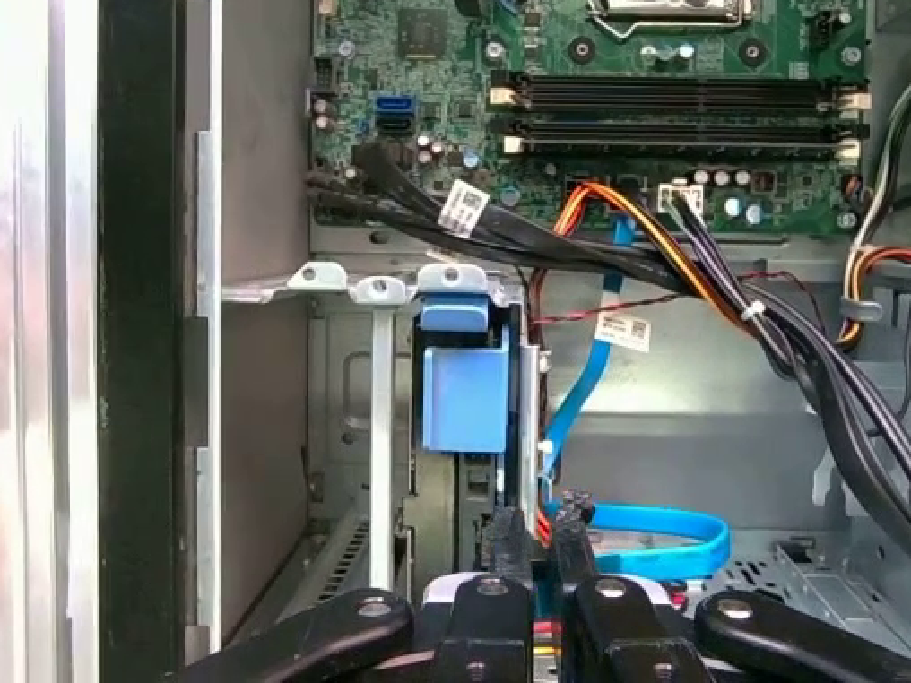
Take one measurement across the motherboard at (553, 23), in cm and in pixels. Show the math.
True span: about 24.3 cm
Edges: (316, 19), (865, 30)
Span in the image = sqrt((865 - 316)^2 + (30 - 19)^2) = 549 px
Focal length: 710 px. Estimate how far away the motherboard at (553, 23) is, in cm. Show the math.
Depth = focal length * true span / span in the image = 710 * 24.3 / 549 = 31.4 cm
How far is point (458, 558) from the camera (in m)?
0.185
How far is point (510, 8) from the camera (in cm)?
30.2
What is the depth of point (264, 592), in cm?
25.9
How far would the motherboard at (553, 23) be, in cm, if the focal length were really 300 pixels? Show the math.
Depth = focal length * true span / span in the image = 300 * 24.3 / 549 = 13.3 cm
